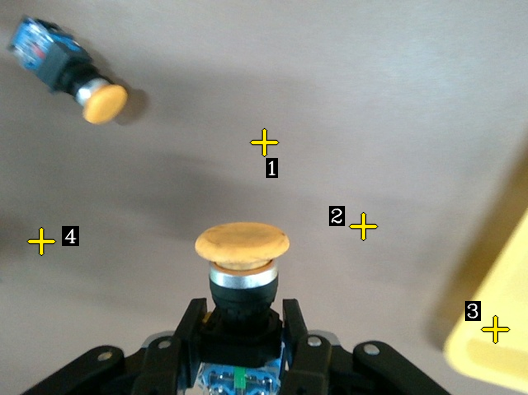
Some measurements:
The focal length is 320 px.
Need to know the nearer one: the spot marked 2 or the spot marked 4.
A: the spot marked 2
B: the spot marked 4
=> A
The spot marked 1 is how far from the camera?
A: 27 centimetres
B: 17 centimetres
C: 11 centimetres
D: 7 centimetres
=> A
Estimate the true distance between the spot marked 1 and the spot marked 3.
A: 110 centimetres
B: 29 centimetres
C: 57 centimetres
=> B
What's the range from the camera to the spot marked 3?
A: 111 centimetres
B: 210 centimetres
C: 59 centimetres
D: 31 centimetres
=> D
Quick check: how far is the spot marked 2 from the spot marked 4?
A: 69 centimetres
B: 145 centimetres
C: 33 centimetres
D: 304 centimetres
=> C
